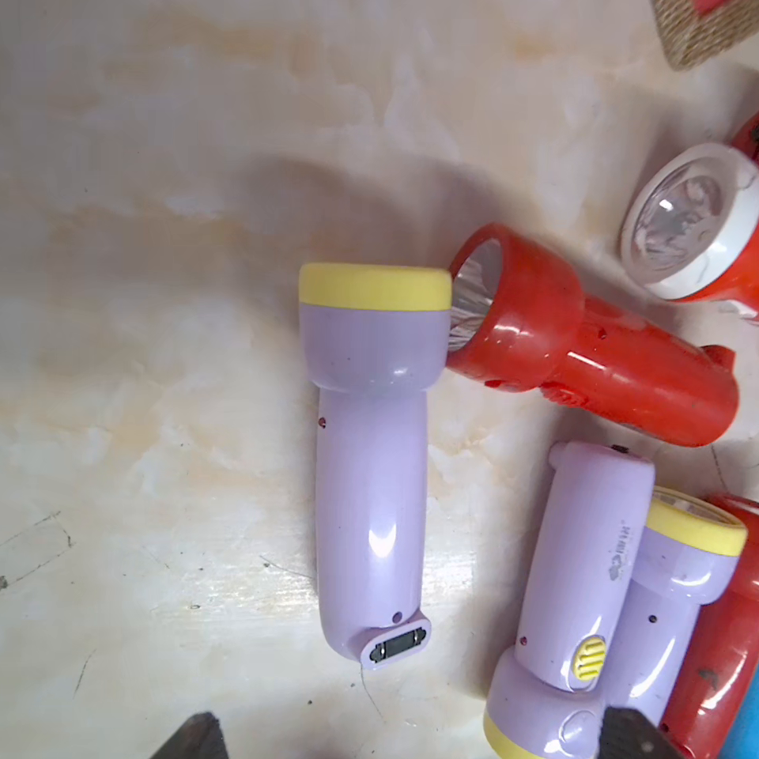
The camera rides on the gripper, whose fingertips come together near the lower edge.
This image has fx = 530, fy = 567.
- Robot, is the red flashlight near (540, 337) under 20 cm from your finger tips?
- yes
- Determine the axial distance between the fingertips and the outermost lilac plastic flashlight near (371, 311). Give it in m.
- Close to 0.081 m.
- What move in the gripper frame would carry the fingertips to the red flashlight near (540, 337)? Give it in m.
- You'd move 0.040 m to the right, 0.044 m up and 0.094 m forward.
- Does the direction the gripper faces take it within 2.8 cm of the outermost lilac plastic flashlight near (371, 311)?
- no
